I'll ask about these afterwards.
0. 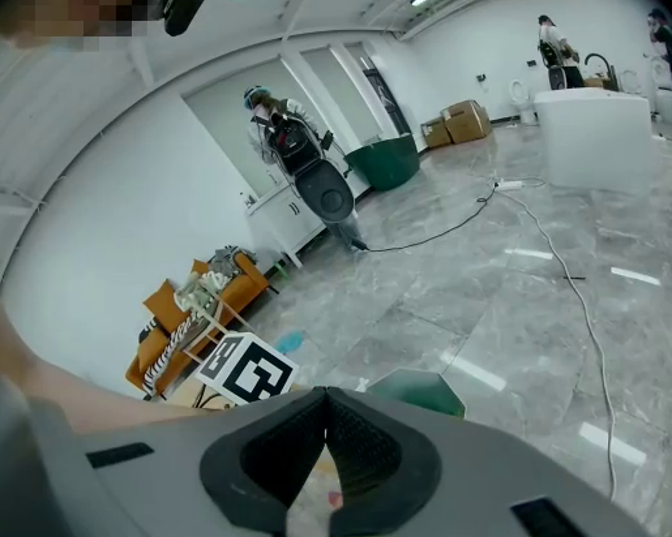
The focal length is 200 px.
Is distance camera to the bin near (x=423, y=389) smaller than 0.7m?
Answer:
Yes.
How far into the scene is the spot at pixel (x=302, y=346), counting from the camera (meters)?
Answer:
Approximately 1.08m.
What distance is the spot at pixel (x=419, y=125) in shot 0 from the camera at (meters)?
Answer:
Approximately 3.44m.
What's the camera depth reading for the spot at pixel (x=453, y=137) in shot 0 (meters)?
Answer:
Approximately 3.00m.
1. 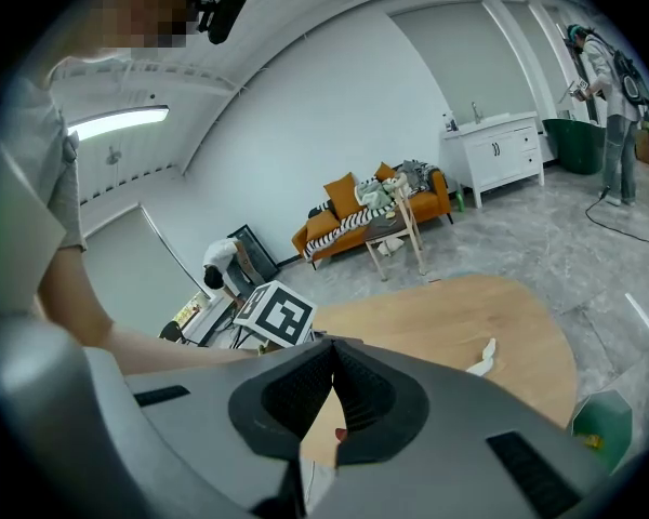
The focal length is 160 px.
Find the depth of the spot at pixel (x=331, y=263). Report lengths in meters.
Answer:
Approximately 2.08m.
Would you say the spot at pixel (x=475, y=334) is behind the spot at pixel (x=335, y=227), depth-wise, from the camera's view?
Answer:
No.
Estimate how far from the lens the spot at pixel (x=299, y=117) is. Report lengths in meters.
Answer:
Approximately 1.65m.
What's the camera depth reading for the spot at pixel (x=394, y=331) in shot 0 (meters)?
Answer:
Approximately 0.84m.
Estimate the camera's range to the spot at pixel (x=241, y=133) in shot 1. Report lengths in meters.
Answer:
Approximately 1.91m.
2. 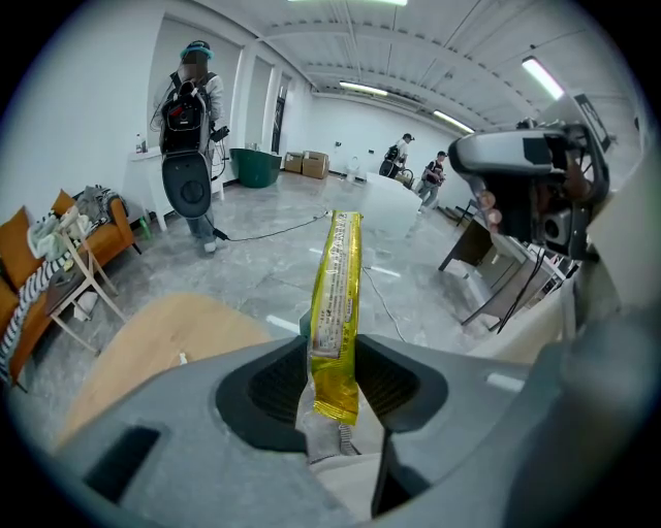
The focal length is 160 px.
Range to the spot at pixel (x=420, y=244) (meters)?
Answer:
Approximately 2.04m.
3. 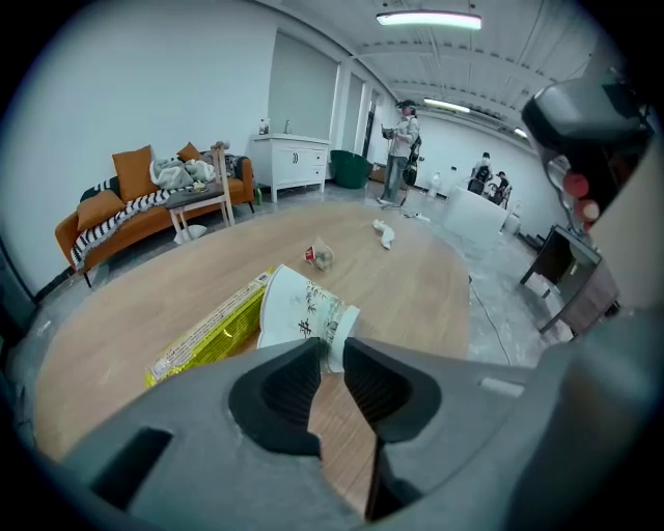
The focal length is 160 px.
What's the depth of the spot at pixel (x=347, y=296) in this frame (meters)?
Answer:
Approximately 0.22m.
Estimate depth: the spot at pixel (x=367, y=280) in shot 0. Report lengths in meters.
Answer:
Approximately 1.26m.
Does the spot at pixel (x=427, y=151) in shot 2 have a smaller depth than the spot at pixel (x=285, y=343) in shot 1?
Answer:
No.
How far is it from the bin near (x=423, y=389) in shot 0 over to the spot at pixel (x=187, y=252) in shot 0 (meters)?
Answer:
Approximately 2.42m.
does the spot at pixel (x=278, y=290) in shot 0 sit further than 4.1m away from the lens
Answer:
No.
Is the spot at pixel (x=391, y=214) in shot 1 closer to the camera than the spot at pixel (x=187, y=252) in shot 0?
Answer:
Yes.
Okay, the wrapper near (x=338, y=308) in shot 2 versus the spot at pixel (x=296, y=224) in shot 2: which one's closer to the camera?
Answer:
The wrapper near (x=338, y=308) in shot 2.
